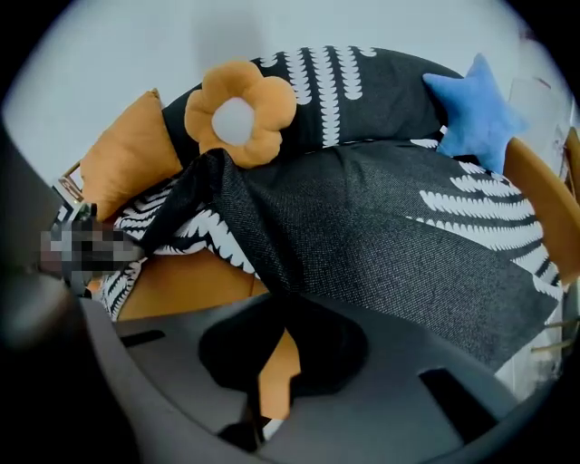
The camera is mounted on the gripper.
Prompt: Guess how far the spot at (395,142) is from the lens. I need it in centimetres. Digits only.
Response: 27.7

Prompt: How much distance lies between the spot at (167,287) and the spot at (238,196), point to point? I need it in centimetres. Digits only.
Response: 19.7

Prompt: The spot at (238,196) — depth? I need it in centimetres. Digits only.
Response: 14.2

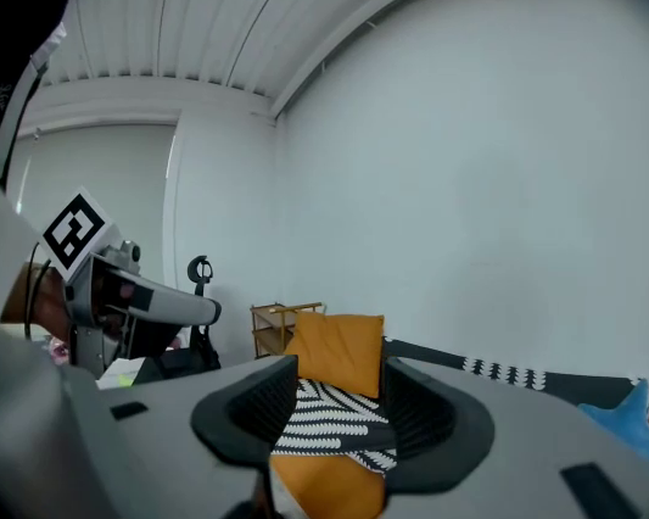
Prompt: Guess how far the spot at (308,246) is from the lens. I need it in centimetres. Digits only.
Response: 133.9

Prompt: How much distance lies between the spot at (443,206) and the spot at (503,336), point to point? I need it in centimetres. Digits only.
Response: 51.4

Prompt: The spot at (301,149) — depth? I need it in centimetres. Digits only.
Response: 141.9

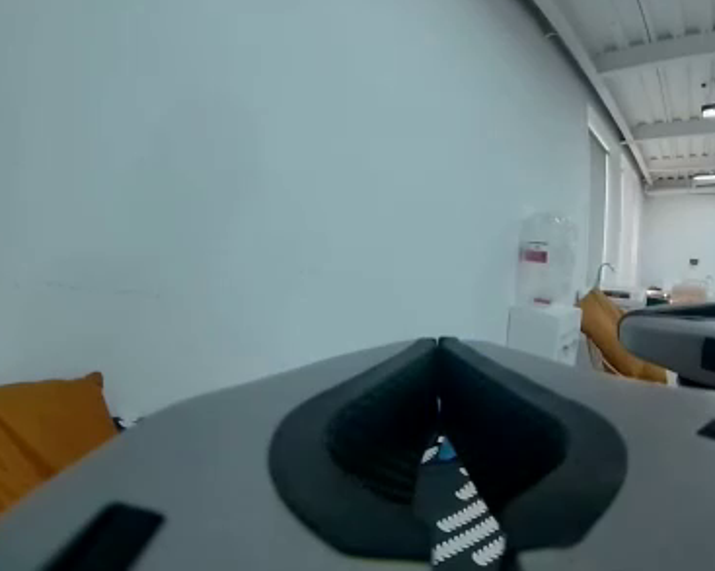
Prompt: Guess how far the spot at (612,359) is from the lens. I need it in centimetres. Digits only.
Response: 109.1

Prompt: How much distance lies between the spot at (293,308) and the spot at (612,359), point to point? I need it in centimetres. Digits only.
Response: 138.8

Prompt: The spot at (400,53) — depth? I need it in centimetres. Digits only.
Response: 70.8

